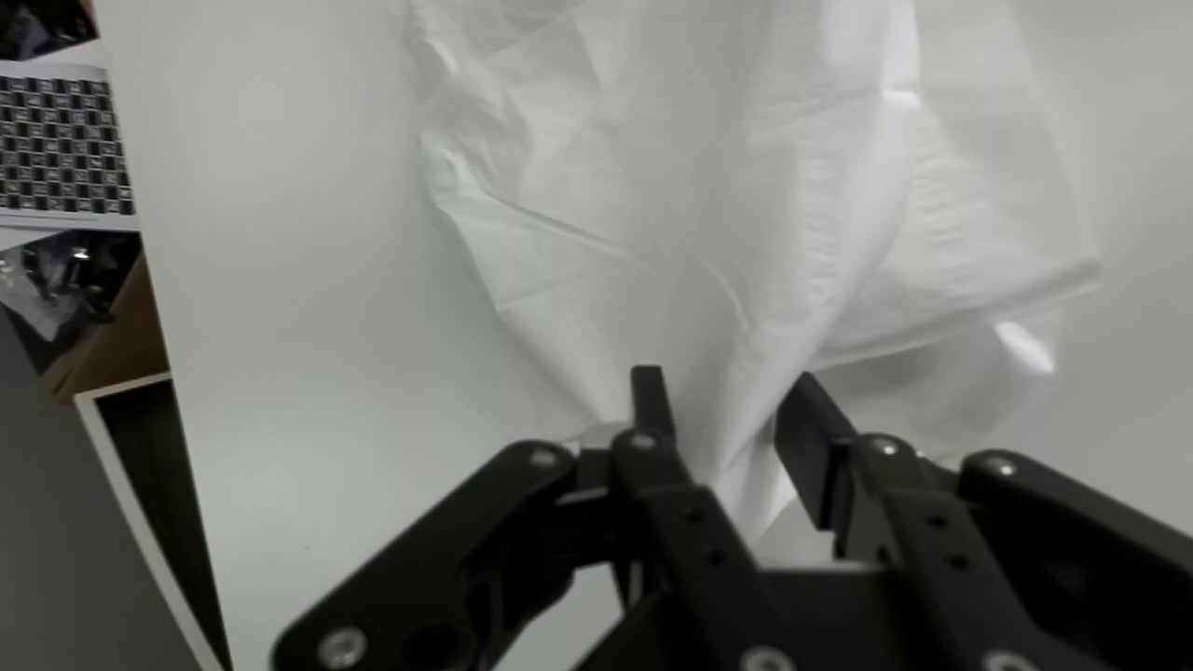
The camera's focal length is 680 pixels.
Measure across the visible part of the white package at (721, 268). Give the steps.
Physical size ≈ 22.0 cm
Opposite edges: (476, 268), (1091, 268)
Size in pixels = 1091 − 476 = 615 px
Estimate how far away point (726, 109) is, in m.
0.208
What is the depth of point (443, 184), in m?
0.303
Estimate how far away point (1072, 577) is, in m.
0.107
